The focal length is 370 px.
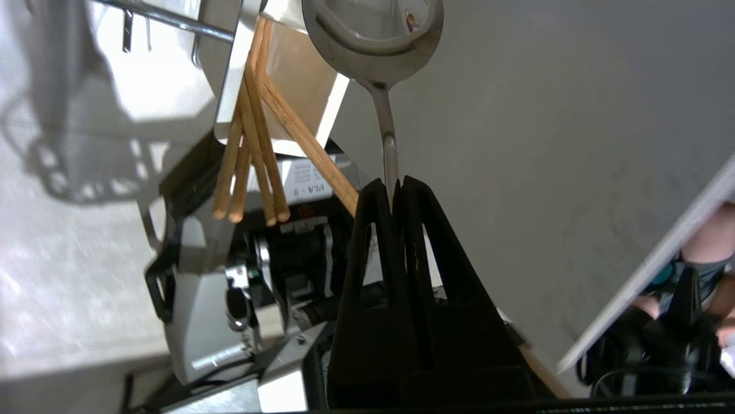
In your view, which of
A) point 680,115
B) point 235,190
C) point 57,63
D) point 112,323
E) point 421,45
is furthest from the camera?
point 112,323

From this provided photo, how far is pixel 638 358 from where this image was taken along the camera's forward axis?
49.7 centimetres

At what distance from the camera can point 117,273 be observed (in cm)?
87.5

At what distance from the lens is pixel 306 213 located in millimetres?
729

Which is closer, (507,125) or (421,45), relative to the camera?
(421,45)

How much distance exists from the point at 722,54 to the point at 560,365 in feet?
0.50

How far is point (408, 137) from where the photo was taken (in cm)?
28.4

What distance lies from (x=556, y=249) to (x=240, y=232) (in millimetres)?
594

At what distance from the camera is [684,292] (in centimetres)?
46.2

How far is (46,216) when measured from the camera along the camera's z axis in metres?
0.74

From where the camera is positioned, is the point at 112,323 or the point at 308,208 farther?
the point at 112,323

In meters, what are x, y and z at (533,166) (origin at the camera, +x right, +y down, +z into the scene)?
(0.092, -0.024, 0.205)

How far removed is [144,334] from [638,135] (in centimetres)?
116.3

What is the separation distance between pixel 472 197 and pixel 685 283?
41.6cm

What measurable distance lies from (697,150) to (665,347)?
449 millimetres

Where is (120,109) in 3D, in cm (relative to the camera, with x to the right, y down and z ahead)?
(-45.4, -18.8, 69.1)

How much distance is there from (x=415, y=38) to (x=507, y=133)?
0.400 feet

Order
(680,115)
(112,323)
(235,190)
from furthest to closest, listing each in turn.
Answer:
1. (112,323)
2. (235,190)
3. (680,115)

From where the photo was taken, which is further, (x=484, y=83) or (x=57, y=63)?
(x=57, y=63)

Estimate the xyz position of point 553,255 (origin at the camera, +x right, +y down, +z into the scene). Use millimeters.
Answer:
(99, 23, 195)

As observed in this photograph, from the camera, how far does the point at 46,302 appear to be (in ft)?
2.75

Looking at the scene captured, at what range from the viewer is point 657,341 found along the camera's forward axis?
1.565 feet

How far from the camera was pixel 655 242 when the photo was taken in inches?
6.31
